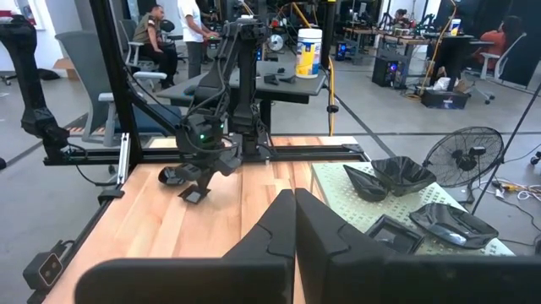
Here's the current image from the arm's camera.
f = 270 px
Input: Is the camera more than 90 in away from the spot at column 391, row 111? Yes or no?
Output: Yes
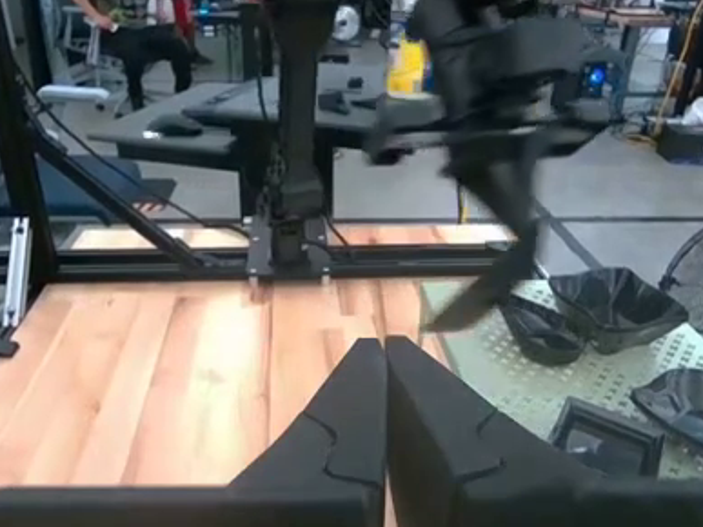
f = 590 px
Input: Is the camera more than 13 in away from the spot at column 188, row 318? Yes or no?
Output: Yes
